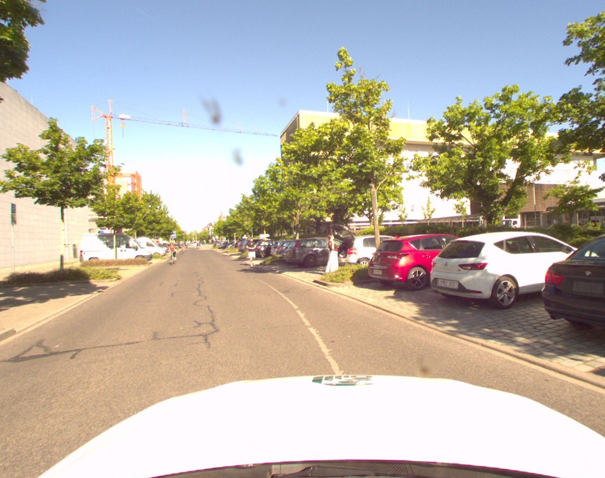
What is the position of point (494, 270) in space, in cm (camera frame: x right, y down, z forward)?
(373, 60, 679)

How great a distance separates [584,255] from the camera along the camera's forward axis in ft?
15.9

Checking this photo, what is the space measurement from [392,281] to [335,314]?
2.89m

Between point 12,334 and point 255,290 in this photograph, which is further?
point 255,290

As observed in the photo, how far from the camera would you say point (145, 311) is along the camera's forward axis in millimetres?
9119

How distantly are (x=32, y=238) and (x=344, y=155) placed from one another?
3654cm

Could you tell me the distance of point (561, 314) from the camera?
4.74 metres

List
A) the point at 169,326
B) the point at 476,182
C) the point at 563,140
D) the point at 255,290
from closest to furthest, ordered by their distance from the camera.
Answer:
the point at 169,326, the point at 255,290, the point at 563,140, the point at 476,182

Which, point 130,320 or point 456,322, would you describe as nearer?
point 456,322

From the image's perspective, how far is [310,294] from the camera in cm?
1048

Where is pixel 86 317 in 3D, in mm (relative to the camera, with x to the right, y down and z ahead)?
(-4844, 1758, 8903)

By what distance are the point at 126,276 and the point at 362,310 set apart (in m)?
17.2

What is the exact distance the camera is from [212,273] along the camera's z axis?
19156 mm

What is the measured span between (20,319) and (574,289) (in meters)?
11.5

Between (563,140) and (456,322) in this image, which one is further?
(563,140)

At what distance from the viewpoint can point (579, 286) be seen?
4586 millimetres

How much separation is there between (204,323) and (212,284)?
23.7 feet

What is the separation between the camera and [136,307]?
32.3ft

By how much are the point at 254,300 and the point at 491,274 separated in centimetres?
575

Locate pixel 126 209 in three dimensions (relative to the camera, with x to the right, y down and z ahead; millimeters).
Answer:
(-13522, -2288, 30081)

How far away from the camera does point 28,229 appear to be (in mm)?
36741

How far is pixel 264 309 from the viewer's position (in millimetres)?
8377

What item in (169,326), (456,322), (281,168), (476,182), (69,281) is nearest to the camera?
(456,322)
